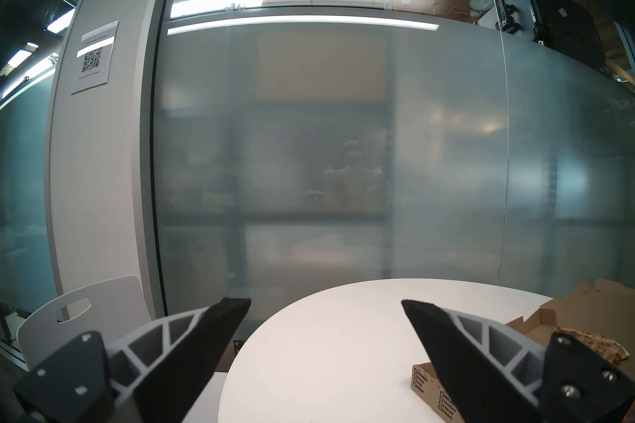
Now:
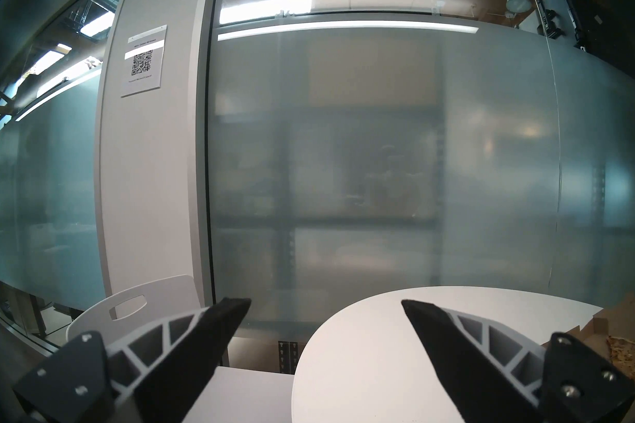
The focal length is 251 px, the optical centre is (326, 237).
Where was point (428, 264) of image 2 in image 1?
[380, 258]
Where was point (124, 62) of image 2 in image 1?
[76, 60]
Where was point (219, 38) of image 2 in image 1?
[168, 32]
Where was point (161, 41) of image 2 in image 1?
[112, 37]
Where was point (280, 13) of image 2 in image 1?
[231, 6]
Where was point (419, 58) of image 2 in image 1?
[369, 53]
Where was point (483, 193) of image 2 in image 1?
[432, 188]
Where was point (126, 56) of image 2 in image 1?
[78, 54]
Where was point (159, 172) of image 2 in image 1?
[105, 169]
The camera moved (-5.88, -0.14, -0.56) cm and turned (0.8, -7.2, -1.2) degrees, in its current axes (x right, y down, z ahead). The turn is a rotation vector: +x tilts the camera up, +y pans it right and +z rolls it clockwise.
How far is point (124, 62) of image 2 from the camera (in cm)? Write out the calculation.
Match in image 1: (76, 60)
Lens distortion: too large to triangulate
Depth ≈ 84.5 cm
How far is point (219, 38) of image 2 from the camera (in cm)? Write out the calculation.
Match in image 1: (168, 32)
Lens distortion: too large to triangulate
Depth ≈ 86.1 cm
